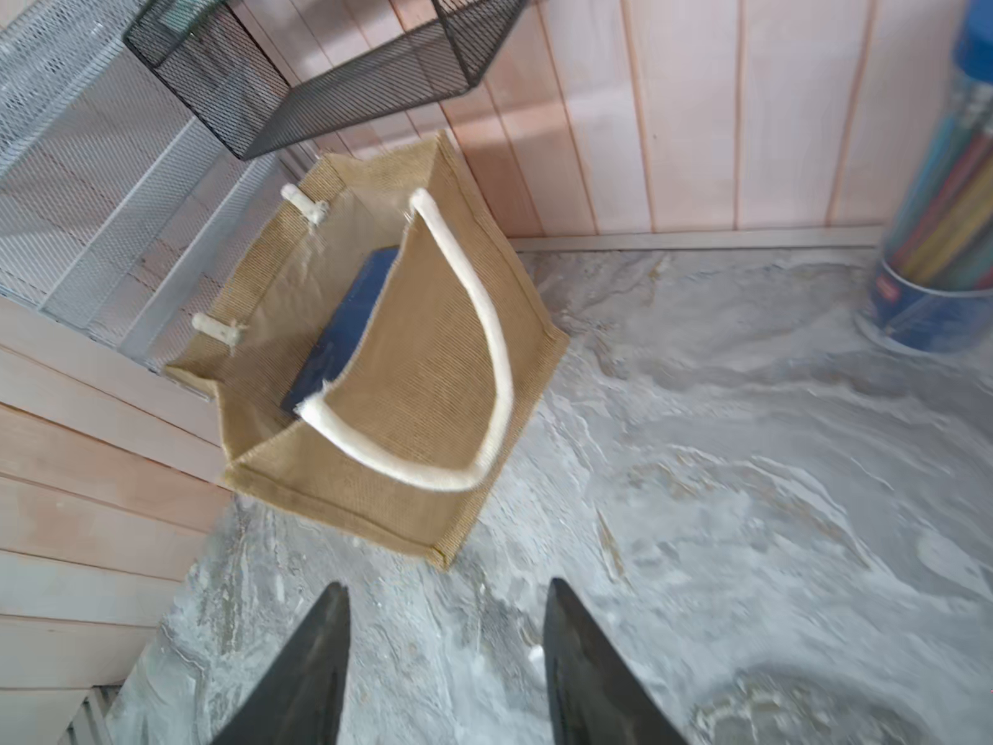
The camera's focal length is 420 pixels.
<question>Does the bag @ (419,387) measure wider than 20 cm?</question>
<answer>yes</answer>
<question>right or left: to end up in the horizontal centre of the frame, which way does the book move?</question>
<answer>right</answer>
<question>If the book @ (342,329) had to go to where the bag @ (419,387) is, what would the move be in the camera's left/right, up/down and forward/back directions?</question>
<answer>right by 8 cm, then down by 5 cm, then back by 9 cm</answer>
